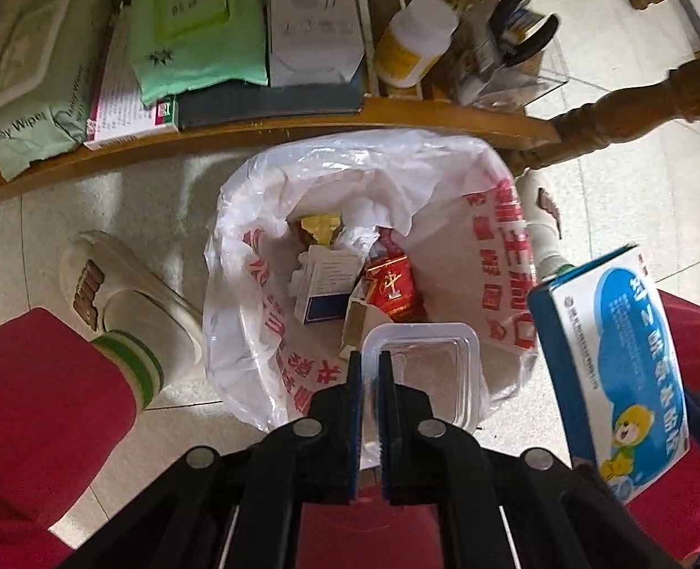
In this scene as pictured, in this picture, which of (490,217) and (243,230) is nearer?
(243,230)

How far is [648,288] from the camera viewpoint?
10.1cm

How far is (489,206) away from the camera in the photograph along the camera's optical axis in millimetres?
264

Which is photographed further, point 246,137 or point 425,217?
point 425,217

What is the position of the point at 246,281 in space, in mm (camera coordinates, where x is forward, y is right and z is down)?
(216, -68, -2)

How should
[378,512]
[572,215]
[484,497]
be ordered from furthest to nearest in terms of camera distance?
1. [572,215]
2. [378,512]
3. [484,497]

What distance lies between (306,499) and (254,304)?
16.6 cm

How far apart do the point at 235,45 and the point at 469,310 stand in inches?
12.23

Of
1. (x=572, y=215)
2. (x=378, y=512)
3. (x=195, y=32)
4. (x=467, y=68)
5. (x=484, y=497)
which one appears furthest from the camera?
(x=572, y=215)

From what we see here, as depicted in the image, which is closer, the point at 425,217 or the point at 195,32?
the point at 195,32

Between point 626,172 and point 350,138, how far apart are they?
74.1 cm

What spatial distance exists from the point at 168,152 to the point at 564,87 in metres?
0.699

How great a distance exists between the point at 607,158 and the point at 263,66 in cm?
70.6

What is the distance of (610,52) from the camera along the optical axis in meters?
0.544

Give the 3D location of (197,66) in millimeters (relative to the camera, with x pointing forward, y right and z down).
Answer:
(180, -105, -144)

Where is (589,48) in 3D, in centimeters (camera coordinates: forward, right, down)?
(52.3, 56.5, -56.4)

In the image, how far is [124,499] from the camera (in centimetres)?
39.3

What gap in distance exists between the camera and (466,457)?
6.6 cm

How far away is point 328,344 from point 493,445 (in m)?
0.398

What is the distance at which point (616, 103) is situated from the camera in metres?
0.219

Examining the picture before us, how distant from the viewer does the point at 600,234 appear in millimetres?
545

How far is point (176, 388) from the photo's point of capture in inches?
15.87

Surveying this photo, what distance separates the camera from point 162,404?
15.75 inches
